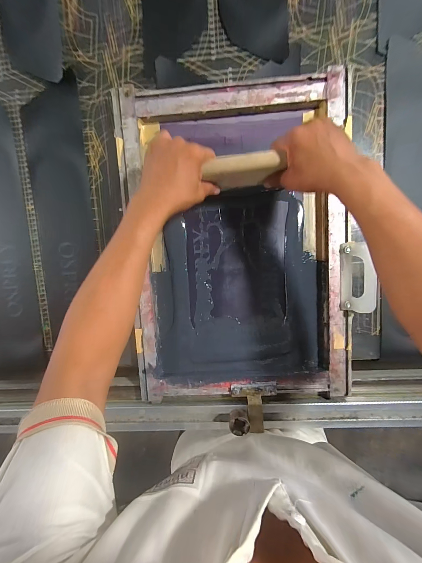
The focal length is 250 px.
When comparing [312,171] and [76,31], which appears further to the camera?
[76,31]

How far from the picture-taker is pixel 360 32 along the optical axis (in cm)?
42.1

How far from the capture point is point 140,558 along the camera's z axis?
0.553 ft

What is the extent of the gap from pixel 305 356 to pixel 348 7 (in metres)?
0.613

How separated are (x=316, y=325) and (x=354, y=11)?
53.9 cm

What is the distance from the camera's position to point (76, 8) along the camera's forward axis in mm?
446

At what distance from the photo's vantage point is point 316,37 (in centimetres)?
42.8

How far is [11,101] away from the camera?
473 millimetres

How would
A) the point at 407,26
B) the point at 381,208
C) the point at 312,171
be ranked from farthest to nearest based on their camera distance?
the point at 407,26 > the point at 312,171 > the point at 381,208

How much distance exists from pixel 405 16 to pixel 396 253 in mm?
455

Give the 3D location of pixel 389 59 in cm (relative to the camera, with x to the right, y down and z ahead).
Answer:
(30.1, -37.2, 42.1)

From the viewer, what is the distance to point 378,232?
26.9cm

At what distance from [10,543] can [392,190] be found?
0.431m

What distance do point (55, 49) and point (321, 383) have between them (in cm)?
77.3

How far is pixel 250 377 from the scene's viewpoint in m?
0.470

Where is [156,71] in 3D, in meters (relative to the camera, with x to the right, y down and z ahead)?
(-0.095, -0.367, 0.439)

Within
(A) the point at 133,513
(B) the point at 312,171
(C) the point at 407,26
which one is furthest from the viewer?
(C) the point at 407,26

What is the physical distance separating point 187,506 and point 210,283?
1.089ft

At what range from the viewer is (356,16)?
16.51 inches

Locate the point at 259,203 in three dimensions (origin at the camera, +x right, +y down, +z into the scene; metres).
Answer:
(0.088, -0.142, 0.455)

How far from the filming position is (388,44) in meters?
0.416

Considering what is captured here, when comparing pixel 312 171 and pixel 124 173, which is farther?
pixel 124 173

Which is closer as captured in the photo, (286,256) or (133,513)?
(133,513)
